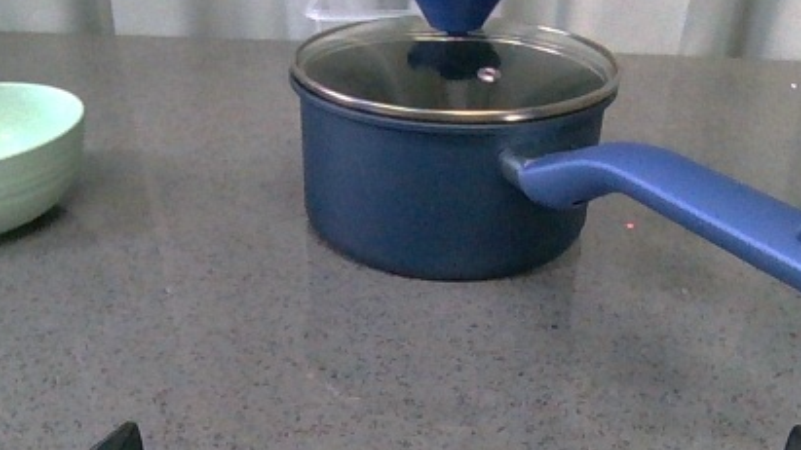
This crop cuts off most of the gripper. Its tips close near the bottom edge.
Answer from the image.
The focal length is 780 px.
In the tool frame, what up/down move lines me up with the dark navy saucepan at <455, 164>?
You'd move 65 millimeters down.
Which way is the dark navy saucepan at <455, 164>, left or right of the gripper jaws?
That's right.
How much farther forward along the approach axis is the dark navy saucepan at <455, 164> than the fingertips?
It's 256 millimeters.
